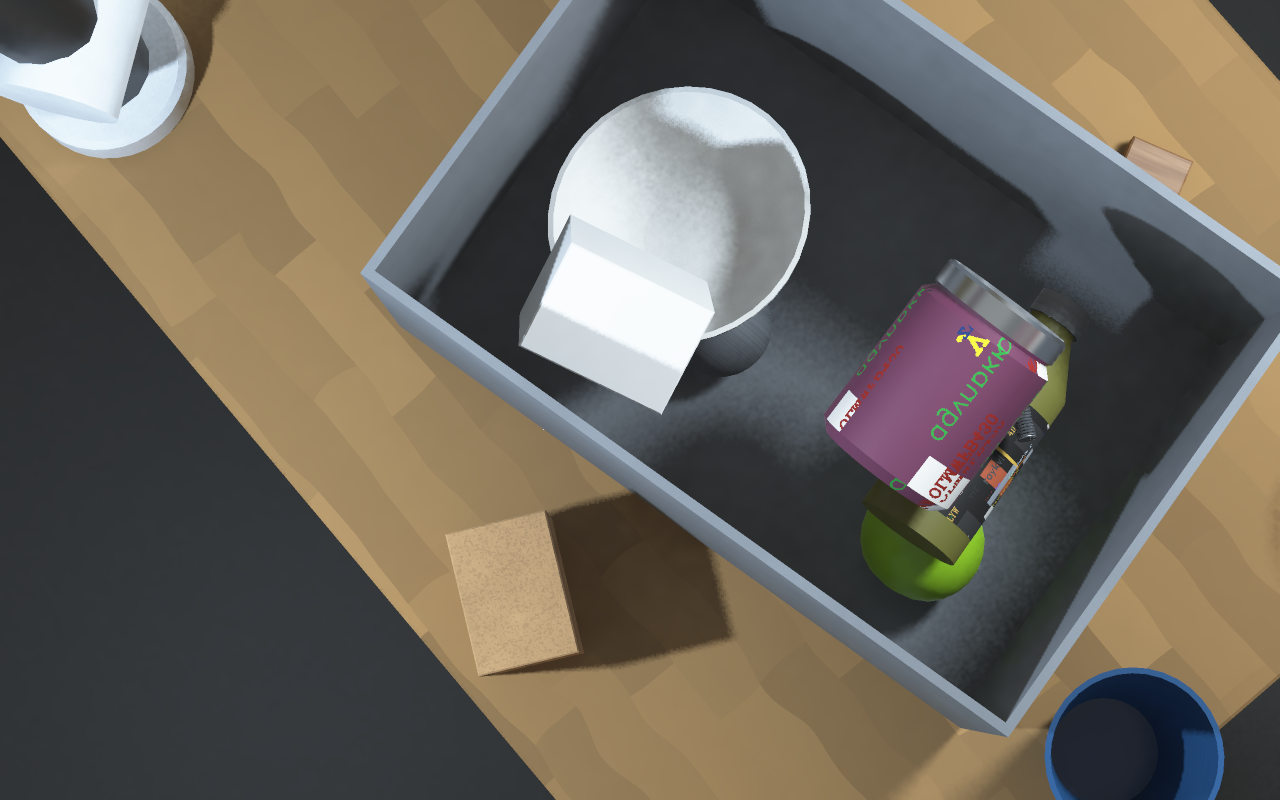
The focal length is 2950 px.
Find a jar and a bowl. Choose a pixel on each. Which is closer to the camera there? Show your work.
Jar: at (943, 387), depth ≈ 142.4 cm
Bowl: at (694, 193), depth ≈ 159.6 cm
Depths: 142.4 < 159.6
Answer: jar
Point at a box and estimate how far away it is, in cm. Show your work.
Pixel: (514, 593)
Edge pixels: (497, 521), (531, 665)
Span in the image = sqrt((531 - 497)^2 + (665 - 521)^2) = 148 px
Actual span ≈ 7.6 cm
Distance from the camera = focal length * actual span / span in the image = 2950 * 7.6 / 148 = 151.5 cm
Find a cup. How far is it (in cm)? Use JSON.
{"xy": [1134, 740], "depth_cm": 161.1}
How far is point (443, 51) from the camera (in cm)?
165.2
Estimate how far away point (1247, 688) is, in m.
1.617
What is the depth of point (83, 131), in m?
1.613
